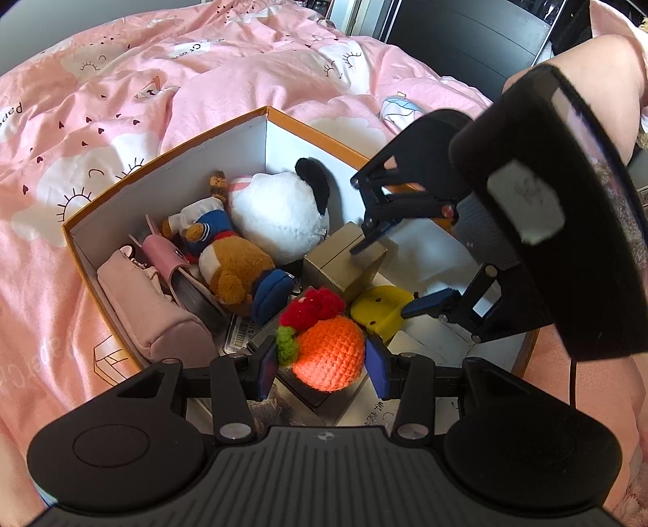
[request] Give me the difference in range between the yellow toy at column 376, row 307 and the pink wallet at column 161, row 251, the first being farther. In mm, please.
[reply] around 52 mm
[request] Give me the difference in range between the orange-rimmed white box at column 169, row 161 and the pink pouch at column 149, row 307, the first being farther. In mm, please.
[reply] around 51 mm
[request] Give me the difference in range between the small cardboard carton at column 344, row 263 and the crocheted orange at column 329, row 353, the first being farther. In mm, please.
[reply] around 102 mm
